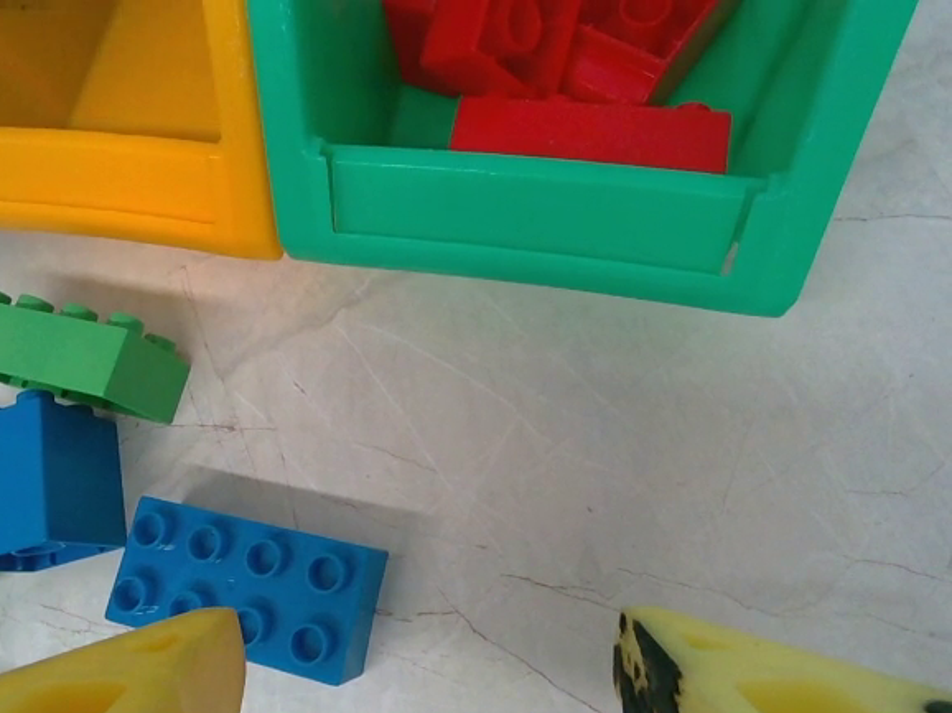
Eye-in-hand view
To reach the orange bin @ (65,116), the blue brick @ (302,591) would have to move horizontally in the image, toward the left.
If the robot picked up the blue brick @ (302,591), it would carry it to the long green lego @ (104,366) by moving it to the left in the frame.
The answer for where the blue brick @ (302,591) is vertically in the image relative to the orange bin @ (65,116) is down.
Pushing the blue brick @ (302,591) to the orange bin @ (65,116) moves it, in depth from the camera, farther
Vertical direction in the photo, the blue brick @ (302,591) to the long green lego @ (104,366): up.
